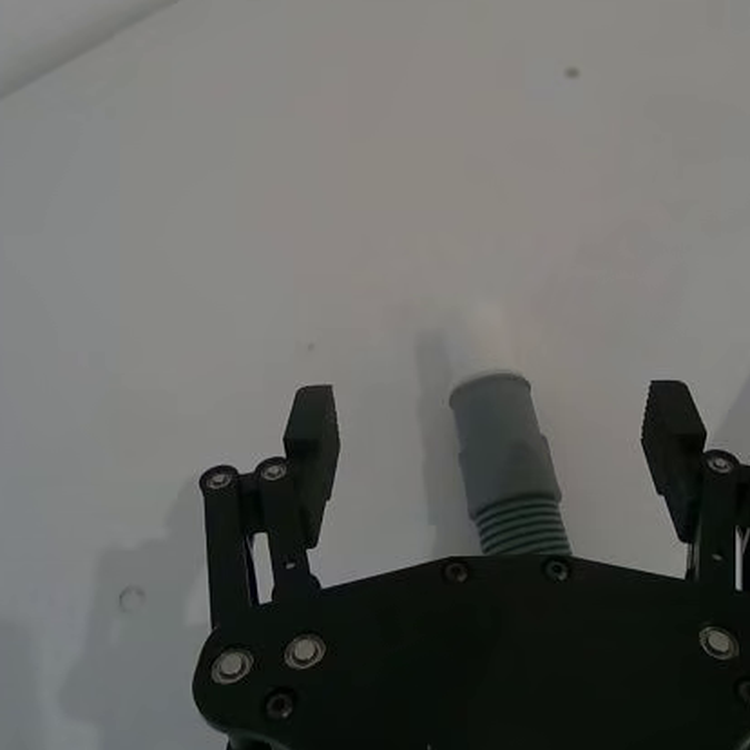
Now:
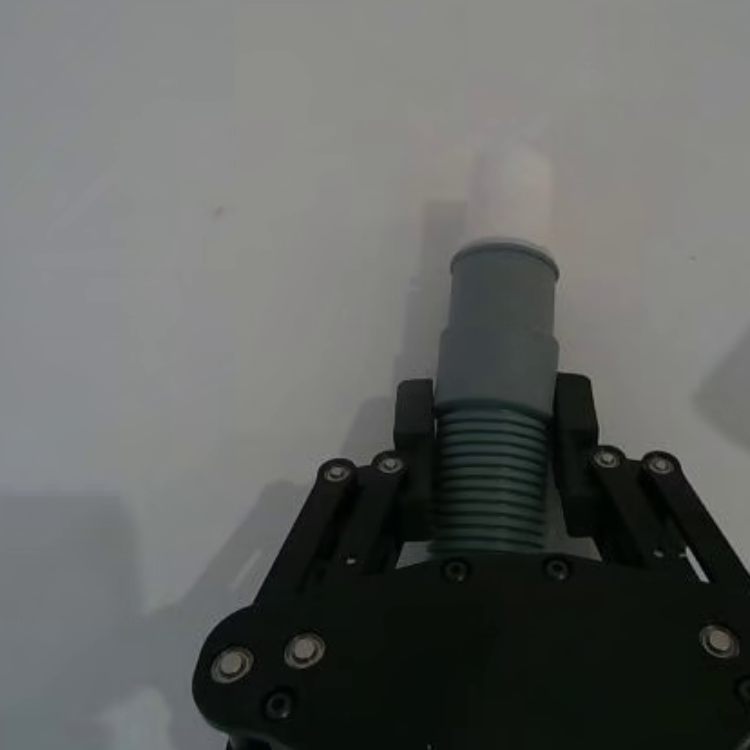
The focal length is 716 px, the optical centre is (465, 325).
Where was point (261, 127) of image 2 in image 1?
[309, 292]
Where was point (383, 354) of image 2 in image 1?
[439, 471]
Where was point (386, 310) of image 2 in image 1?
[436, 435]
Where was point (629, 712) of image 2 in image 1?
on the gripper
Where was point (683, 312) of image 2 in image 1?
hidden
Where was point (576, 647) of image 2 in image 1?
on the gripper
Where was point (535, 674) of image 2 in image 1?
on the gripper
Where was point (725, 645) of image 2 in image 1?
on the gripper
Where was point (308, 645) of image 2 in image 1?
on the gripper
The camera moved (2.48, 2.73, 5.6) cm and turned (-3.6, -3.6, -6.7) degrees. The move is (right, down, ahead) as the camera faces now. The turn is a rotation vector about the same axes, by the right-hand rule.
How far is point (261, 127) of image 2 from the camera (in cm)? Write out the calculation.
Match in image 1: (309, 292)
Lens distortion: small
Corrected for the turn = (309, 292) rotated by (3.6, 3.6, 6.7) degrees = (362, 232)
Disparity in y = 232 - 127 = 105 px
Pixels from centre = 232 - 325 = -93 px
Depth = (focal length * move down - pixels from centre * move ahead) / disparity = (716 * 2.73 - (-93) * 5.6) / 105 = (1954.68 - (-520.8)) / 105 = 2475.48 / 105 = 23.6 cm
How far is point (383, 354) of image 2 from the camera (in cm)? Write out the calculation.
Match in image 1: (439, 471)
Lens distortion: small
Corrected for the turn = (439, 471) rotated by (3.6, 3.6, 6.7) degrees = (470, 423)
Disparity in x = 470 - 383 = 87 px
Pixels from centre = 470 - 465 = 5 px
Depth = (focal length * move right - pixels from centre * move ahead) / disparity = (716 * 2.48 - 5 * 5.6) / 87 = (1775.68 - 28) / 87 = 1747.68 / 87 = 20.1 cm
